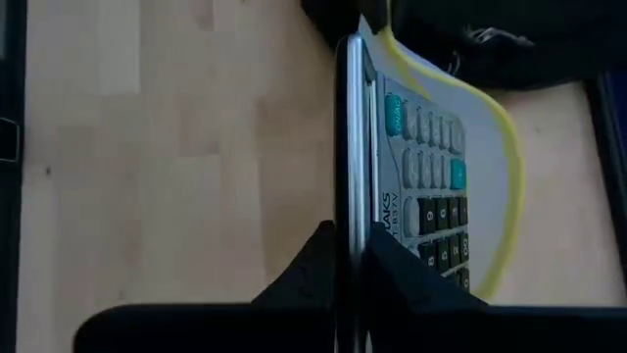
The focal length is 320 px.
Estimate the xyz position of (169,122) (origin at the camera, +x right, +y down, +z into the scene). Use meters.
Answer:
(-0.167, -0.064, 0.366)

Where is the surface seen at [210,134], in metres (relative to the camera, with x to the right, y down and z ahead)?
(-0.122, -0.050, 0.371)

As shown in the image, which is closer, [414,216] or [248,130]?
[414,216]

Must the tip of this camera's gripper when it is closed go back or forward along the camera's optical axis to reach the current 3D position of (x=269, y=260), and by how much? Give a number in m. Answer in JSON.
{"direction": "forward", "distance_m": 0.254}

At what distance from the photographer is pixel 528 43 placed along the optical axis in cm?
38.3

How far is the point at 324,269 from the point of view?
69mm

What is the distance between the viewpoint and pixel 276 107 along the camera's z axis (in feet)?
1.270

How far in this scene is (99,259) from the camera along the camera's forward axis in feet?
1.106

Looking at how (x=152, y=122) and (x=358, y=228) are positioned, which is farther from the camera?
(x=152, y=122)

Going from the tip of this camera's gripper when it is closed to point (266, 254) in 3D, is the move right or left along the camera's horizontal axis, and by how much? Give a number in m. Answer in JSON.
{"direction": "left", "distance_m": 0.066}

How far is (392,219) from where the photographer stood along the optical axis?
0.382ft

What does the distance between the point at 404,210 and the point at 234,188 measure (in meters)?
0.273

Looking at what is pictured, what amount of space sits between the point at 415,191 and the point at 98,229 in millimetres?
347

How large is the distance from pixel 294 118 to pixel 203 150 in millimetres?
113

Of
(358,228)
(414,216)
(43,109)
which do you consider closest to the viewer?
(358,228)

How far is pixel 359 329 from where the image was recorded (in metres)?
0.082

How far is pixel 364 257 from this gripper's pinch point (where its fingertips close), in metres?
0.024

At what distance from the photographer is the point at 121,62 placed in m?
0.366

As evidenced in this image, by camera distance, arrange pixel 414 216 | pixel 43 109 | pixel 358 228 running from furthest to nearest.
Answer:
pixel 43 109 → pixel 414 216 → pixel 358 228

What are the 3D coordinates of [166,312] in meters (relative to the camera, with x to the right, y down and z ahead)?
(-0.017, 0.015, 0.035)

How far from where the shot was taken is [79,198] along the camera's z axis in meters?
0.342

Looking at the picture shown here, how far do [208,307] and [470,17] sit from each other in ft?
1.428

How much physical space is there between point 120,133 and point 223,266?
0.188m

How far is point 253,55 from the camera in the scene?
15.38 inches

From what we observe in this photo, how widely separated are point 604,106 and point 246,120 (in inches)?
19.51

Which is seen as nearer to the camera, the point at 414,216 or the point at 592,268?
the point at 414,216

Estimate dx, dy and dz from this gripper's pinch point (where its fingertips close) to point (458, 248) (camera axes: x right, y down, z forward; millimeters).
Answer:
(67, 20, 64)
